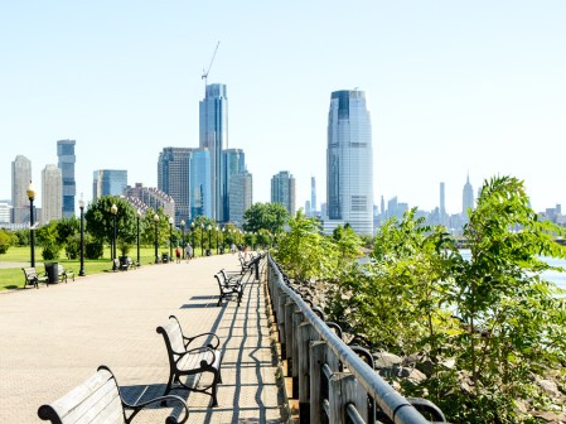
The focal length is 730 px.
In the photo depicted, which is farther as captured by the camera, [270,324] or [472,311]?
[270,324]

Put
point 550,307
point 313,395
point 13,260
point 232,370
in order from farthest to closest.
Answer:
point 13,260 > point 232,370 > point 550,307 > point 313,395

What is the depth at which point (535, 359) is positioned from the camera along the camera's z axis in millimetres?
7496

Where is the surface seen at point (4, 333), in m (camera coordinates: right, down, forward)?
(-5.70, 2.49, 14.55)

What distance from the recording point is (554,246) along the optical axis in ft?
23.8

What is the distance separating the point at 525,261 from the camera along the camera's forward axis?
24.9ft

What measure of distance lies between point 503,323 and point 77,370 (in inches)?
235

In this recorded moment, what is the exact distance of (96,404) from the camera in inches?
184

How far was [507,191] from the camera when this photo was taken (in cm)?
767

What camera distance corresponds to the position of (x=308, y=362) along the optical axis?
22.1ft

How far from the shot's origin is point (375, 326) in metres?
12.5

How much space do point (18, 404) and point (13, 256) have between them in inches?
2858

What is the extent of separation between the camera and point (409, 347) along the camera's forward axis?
37.0 ft

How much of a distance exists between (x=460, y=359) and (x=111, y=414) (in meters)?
4.31

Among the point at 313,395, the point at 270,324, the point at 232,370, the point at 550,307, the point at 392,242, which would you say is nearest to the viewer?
the point at 313,395

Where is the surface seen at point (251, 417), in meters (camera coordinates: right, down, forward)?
(-0.33, 2.12, 7.46)

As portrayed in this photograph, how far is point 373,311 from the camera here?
1222cm

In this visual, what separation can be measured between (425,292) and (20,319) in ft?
36.8

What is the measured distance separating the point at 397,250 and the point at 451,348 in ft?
12.4

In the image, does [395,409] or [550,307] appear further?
[550,307]

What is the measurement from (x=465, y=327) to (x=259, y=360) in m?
3.78

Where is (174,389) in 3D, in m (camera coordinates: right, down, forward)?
(-1.31, 2.15, 8.68)

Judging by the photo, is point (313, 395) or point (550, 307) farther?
point (550, 307)
